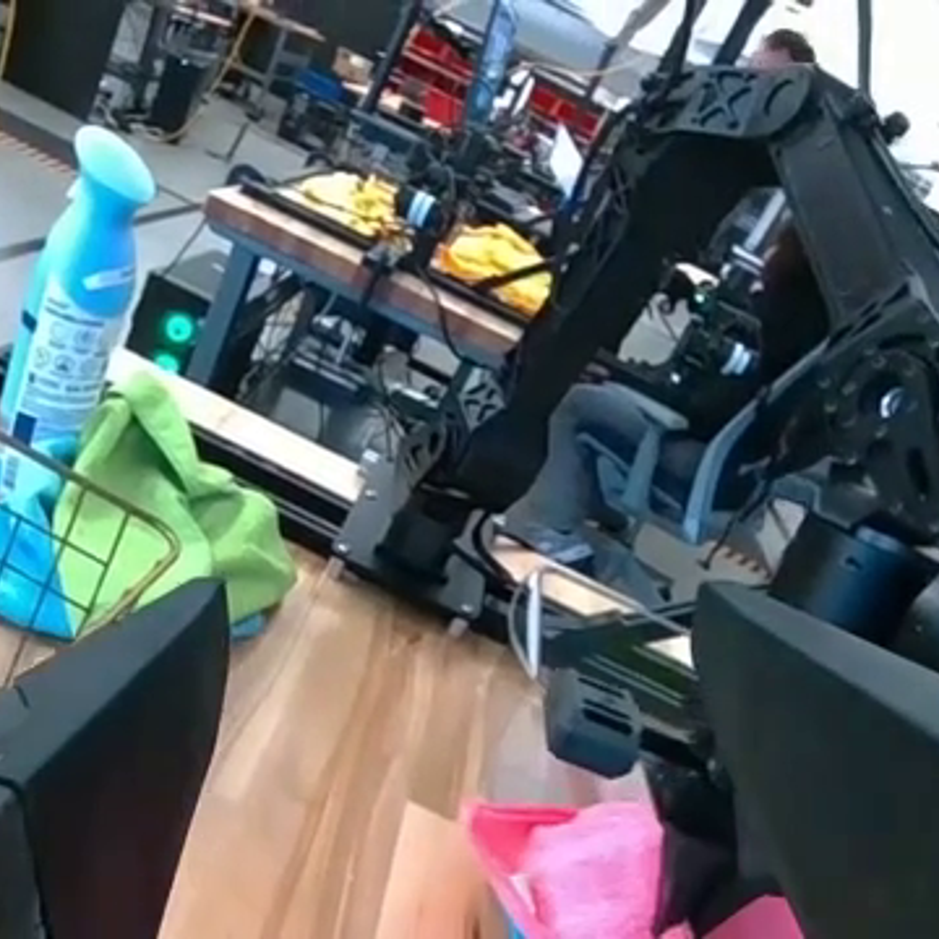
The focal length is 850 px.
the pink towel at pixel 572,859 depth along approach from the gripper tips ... 24.0 centimeters
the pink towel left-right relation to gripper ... right
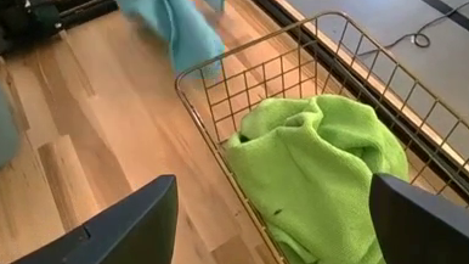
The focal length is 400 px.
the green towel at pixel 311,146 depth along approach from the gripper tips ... 23.4 centimeters
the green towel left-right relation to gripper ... right
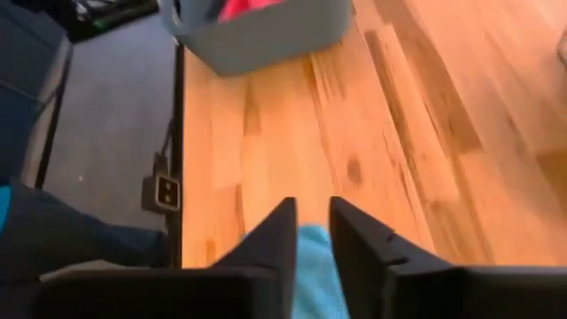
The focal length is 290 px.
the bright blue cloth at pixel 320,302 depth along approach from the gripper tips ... 11.8 centimeters
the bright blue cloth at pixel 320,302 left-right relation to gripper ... right
